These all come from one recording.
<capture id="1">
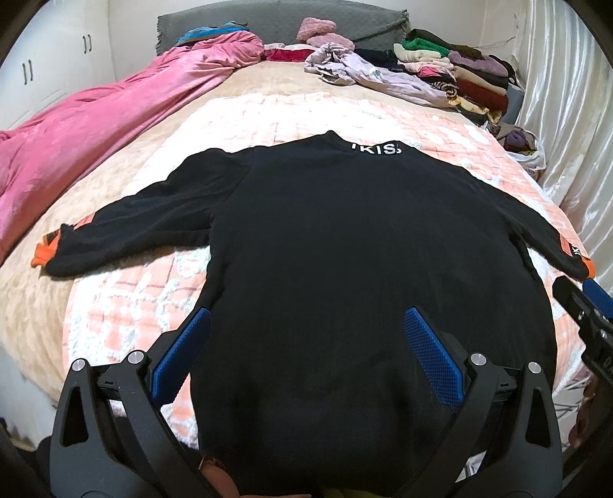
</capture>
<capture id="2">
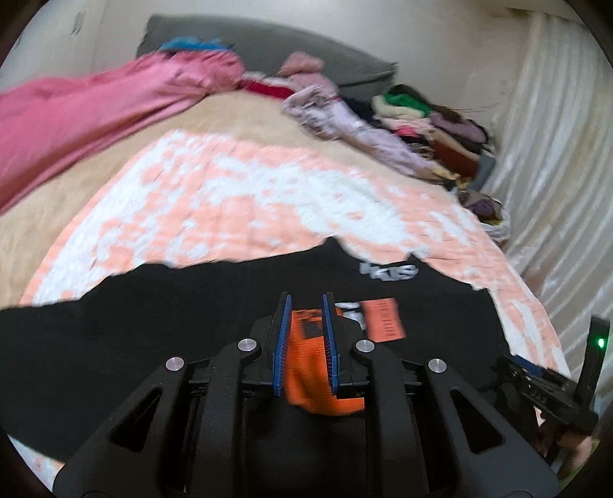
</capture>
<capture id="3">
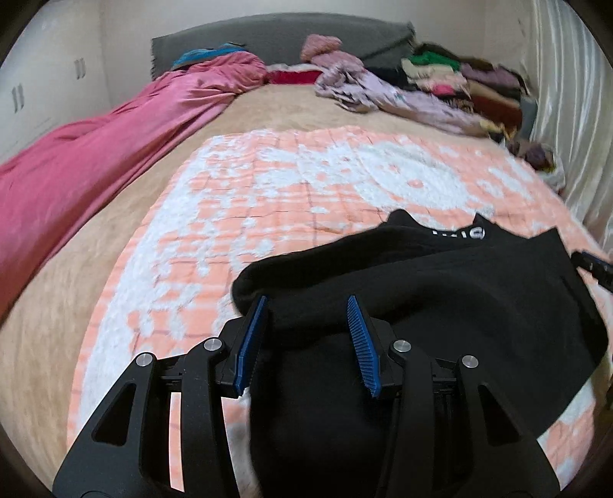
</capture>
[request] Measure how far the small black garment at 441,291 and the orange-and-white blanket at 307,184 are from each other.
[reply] approximately 22.8 cm
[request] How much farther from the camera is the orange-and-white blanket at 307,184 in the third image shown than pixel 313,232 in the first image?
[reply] 9.2 cm
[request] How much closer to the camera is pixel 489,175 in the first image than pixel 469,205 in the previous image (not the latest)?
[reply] 94.5 cm
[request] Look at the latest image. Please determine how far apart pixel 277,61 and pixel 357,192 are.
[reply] approximately 168.9 cm
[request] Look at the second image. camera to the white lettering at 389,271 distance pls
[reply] approximately 27.3 cm
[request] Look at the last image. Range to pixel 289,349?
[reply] approximately 13.9 cm
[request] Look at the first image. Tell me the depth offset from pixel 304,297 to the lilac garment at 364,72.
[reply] approximately 57.5 cm
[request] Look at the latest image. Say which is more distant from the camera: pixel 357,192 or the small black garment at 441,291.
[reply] pixel 357,192
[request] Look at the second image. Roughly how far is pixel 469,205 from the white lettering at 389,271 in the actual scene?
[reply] approximately 149.0 cm
